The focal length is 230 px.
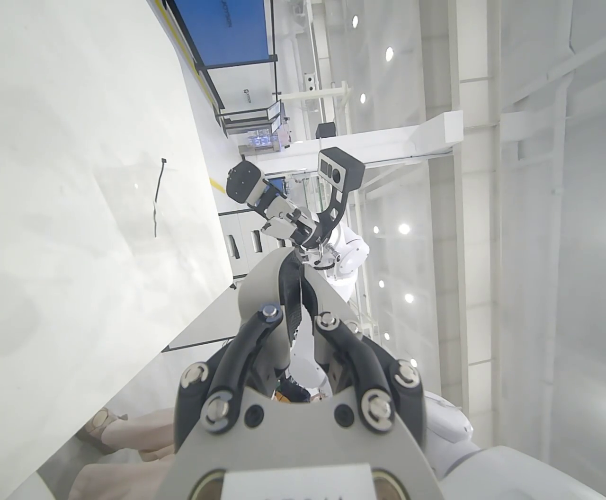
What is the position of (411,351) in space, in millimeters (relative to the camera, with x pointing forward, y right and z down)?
(4281, 2244, 1741)

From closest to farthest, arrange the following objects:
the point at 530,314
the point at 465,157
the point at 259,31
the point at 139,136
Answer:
the point at 139,136
the point at 259,31
the point at 530,314
the point at 465,157

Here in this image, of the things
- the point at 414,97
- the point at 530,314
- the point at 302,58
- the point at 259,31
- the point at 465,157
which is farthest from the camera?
the point at 302,58

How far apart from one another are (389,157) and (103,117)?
3.731 metres

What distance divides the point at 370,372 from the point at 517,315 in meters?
3.704

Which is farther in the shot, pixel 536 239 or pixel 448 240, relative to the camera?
pixel 448 240

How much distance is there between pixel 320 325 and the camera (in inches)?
3.31

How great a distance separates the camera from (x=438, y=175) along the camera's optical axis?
3356mm

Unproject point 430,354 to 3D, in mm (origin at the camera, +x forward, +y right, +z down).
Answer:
(3840, 2357, 1623)

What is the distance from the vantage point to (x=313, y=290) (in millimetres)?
109

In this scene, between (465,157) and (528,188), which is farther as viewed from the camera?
(465,157)

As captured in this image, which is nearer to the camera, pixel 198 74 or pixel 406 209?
pixel 198 74

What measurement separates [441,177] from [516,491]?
403.8cm

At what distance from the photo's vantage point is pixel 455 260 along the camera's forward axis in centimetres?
331.8

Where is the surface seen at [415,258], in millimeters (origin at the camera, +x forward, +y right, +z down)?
(3838, 2090, -106)

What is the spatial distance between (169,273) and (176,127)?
310mm

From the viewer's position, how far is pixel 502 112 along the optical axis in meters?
2.582

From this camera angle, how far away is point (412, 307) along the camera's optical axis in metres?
4.096

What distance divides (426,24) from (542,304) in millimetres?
4114

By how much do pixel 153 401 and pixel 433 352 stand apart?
4211 mm

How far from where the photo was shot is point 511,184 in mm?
2502

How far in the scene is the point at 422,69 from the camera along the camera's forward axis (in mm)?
3158

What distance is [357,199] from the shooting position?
5.010 metres
